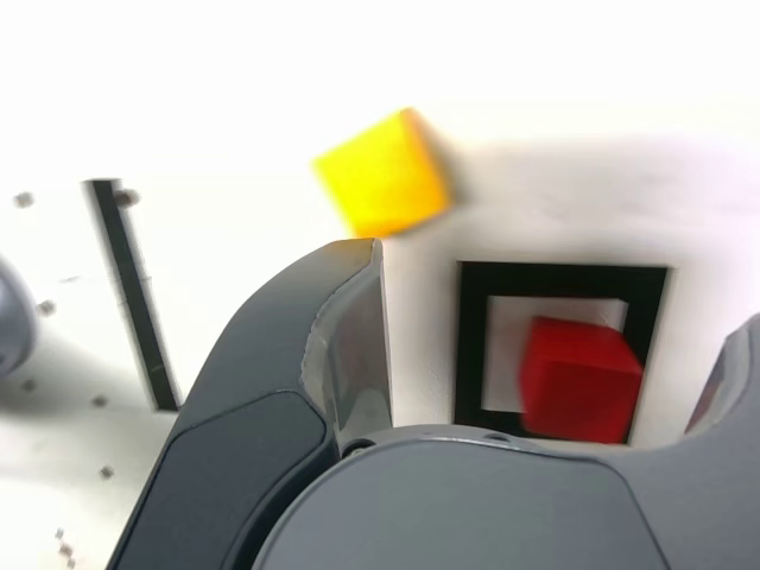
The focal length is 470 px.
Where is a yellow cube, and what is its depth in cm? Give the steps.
Pixel: (384, 181)
Opposite edges: (361, 133), (408, 227)
Size in pixels = √((408 - 361)² + (227 - 133)²) = 105 px
Real size ≈ 3.9 cm
Distance = focal length × real size / size in pixels = 470 × 3.9 / 105 = 17.5 cm
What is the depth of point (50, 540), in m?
0.380
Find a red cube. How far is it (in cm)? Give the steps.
Pixel: (582, 371)
Opposite edges: (520, 370), (638, 392)
Size in pixels = √((638 - 520)² + (392 - 370)²) = 120 px
Real size ≈ 5.2 cm
Distance = focal length × real size / size in pixels = 470 × 5.2 / 120 = 20.4 cm
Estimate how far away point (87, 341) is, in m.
0.283
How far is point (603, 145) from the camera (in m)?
0.193
